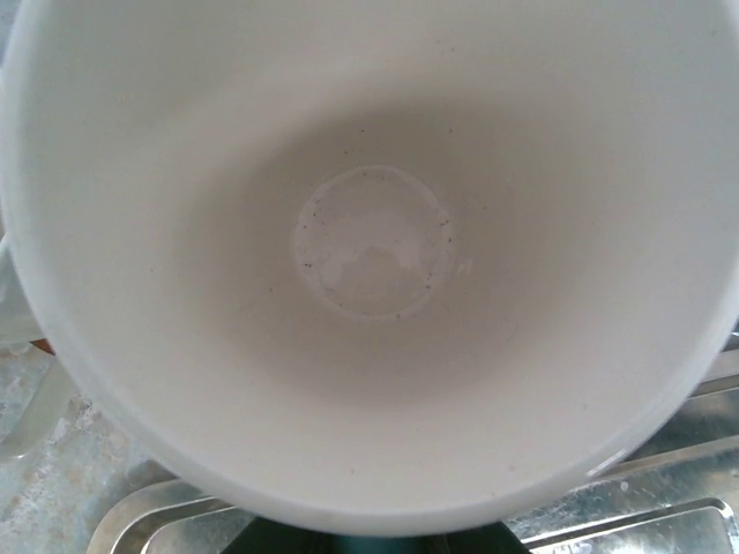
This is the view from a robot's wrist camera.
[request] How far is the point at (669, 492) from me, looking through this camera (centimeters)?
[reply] 20.6 cm from the camera.
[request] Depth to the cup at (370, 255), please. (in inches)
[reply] Around 5.6 in.
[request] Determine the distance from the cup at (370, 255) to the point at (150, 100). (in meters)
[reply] Close to 0.080 m.
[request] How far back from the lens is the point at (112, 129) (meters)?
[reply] 0.069 m or so.
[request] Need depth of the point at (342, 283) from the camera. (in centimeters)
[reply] 14.2 cm or so.
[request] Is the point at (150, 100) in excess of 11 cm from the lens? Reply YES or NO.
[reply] NO.
